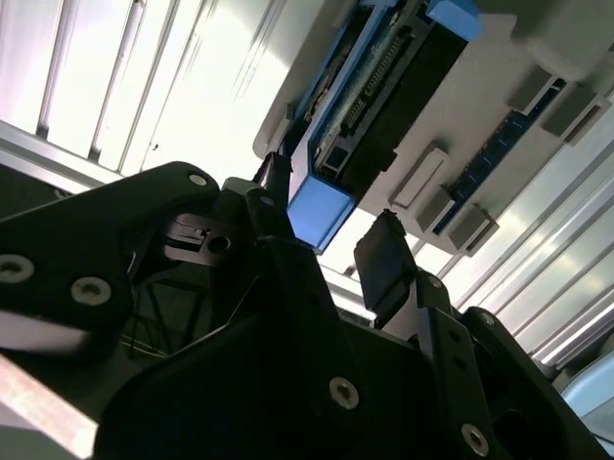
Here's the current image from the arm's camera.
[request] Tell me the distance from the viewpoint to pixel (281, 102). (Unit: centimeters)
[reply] 28.3 centimeters.
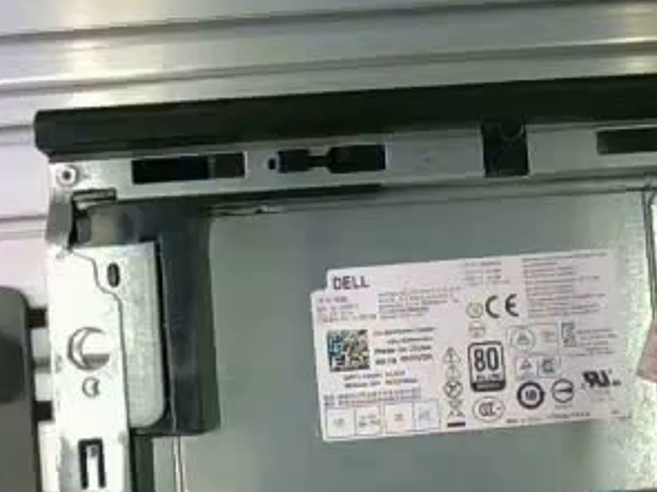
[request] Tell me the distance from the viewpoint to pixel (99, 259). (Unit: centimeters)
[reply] 20.8 centimeters.
